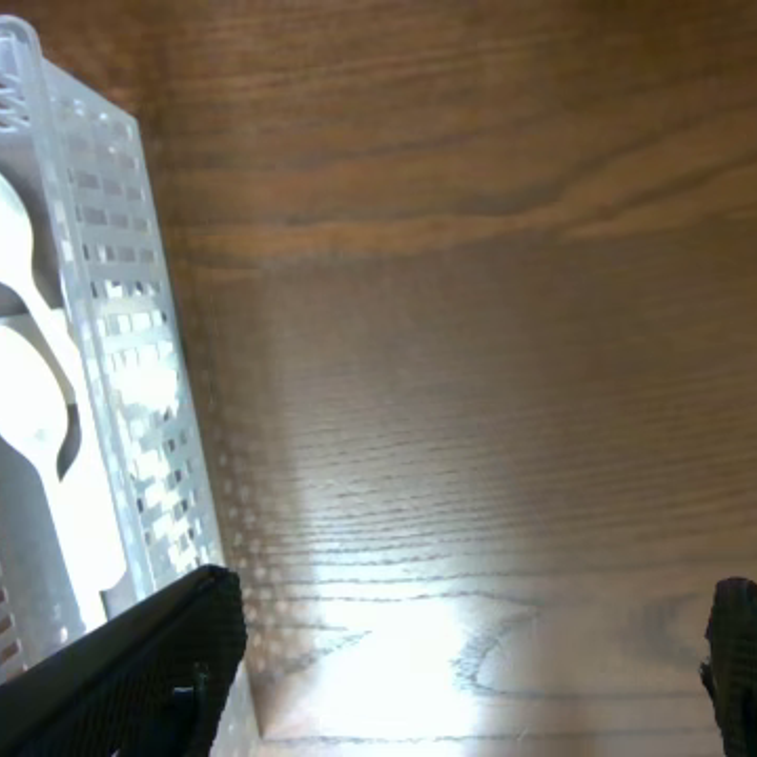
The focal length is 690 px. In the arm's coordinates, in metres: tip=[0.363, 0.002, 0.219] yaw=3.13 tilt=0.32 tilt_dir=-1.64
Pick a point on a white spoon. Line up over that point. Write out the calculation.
White spoon: at (17, 385)
Spot straight below the gripper: (463, 394)
Offset right in the image ≈ -0.203 m
Offset up in the image ≈ 0.005 m
Image right, in the arm's axes = (cos(yaw), sin(yaw)) = (cos(3.13), sin(3.13)) = (-1.000, 0.012)
Image up, in the arm's axes = (-sin(yaw), cos(yaw)) = (-0.012, -1.000)
Move = offset right × image right + offset up × image up = -0.203 × (-1.000, 0.012) + 0.005 × (-0.012, -1.000) = (0.203, -0.007) m
New position = tip + move = (0.363, 0.002) + (0.203, -0.007) = (0.566, -0.005) m
Distance to move = √(0.203² + (-0.007)²) = 0.203 m
Lined up to begin with (within 0.02 m)? 0.203 ≥ 0.02, so no
